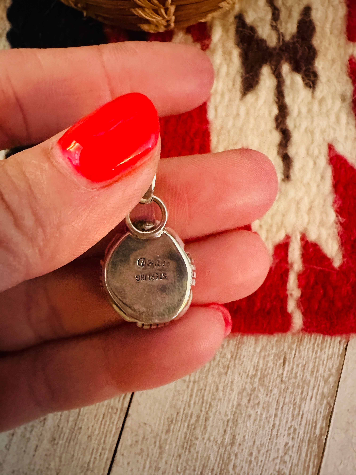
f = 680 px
<question>Quick check: width of the silver pendant?</question>
<answer>Approx. 1.6 cm.</answer>
